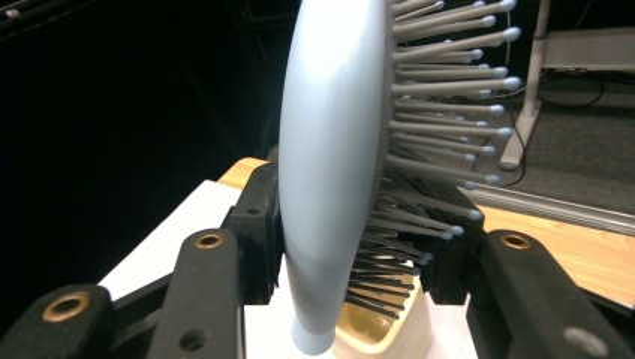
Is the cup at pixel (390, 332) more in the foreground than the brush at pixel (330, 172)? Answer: no
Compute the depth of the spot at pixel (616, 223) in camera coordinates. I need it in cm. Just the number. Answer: 102.6
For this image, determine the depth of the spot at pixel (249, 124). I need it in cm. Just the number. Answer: 164.7
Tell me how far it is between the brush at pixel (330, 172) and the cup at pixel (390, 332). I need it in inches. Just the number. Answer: 8.1
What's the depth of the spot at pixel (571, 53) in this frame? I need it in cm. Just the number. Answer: 126.0
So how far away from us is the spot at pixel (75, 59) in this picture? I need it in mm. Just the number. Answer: 955
